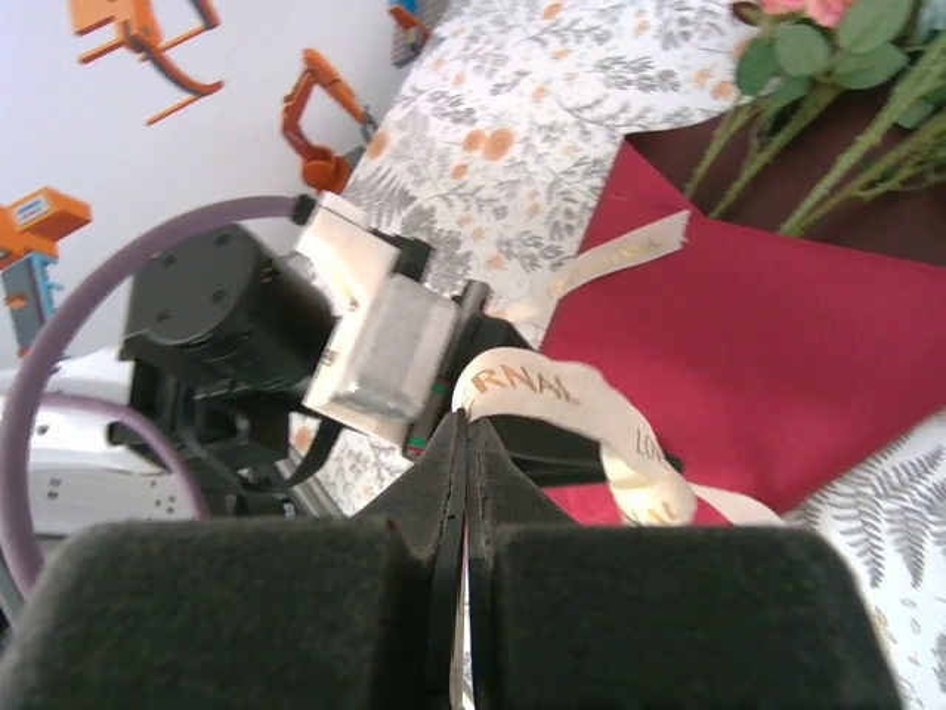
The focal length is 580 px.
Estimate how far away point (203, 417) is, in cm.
28.2
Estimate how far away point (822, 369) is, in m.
0.35
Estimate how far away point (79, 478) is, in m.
0.47
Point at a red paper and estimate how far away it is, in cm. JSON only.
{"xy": [776, 358], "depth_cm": 37.0}
